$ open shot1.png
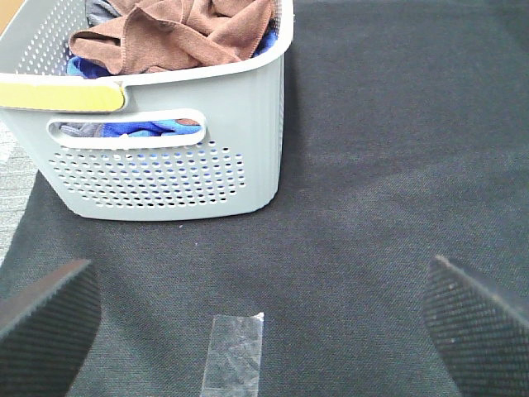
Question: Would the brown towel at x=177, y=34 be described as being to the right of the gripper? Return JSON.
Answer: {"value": false}

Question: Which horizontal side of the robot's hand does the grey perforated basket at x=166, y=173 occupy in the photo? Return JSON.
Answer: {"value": "left"}

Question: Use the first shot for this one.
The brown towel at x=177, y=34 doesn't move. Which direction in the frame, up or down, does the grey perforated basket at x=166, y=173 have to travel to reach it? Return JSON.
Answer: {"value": "up"}

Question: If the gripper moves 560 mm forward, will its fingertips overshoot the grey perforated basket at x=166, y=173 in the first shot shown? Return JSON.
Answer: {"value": true}

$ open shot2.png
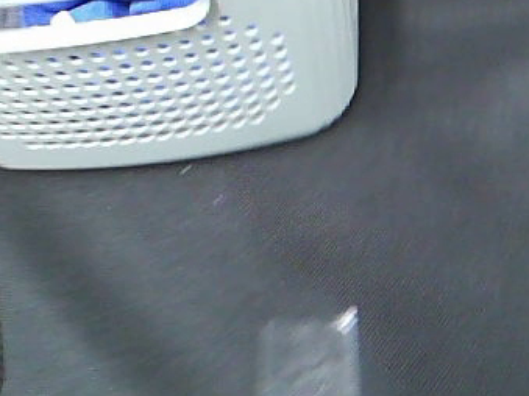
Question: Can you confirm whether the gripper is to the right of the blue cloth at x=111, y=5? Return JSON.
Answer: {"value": true}

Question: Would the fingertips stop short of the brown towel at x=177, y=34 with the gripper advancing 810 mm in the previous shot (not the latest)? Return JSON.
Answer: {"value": false}

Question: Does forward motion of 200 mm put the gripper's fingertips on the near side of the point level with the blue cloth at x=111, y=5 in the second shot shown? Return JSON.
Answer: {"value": true}

